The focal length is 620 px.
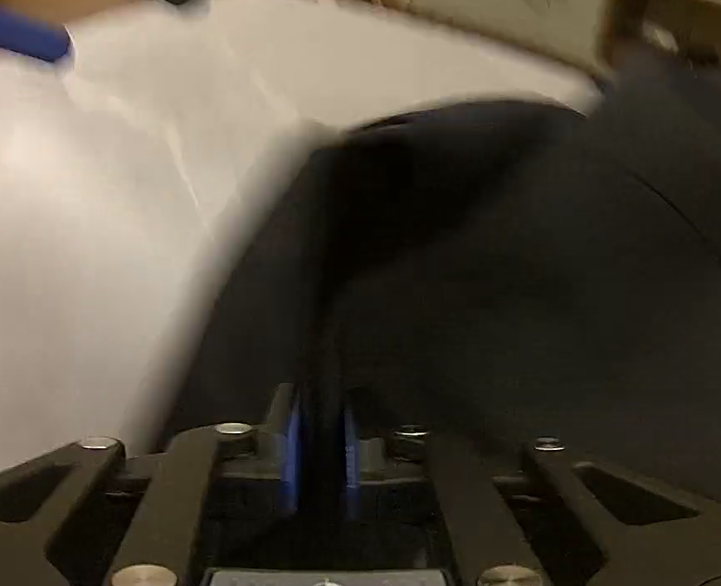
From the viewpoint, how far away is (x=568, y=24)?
143.1 centimetres

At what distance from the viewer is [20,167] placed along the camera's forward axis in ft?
1.149

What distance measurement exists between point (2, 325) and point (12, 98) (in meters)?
0.287

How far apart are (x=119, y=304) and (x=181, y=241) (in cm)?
5.1

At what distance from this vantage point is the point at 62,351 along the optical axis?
23.9 centimetres

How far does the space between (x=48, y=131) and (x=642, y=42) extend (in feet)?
5.029

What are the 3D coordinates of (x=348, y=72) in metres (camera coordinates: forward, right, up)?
(0.479, -0.009, 0.178)

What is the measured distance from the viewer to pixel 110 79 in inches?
18.12

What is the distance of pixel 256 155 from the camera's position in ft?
1.200

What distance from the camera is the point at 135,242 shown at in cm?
29.5

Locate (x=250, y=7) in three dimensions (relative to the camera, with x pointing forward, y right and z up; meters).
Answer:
(0.627, -0.120, 0.315)

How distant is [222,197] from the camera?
1.079ft

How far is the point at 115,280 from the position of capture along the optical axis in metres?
0.272

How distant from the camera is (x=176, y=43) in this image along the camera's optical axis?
1.721ft

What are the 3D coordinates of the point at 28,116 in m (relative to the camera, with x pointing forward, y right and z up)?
(0.407, -0.251, 0.131)
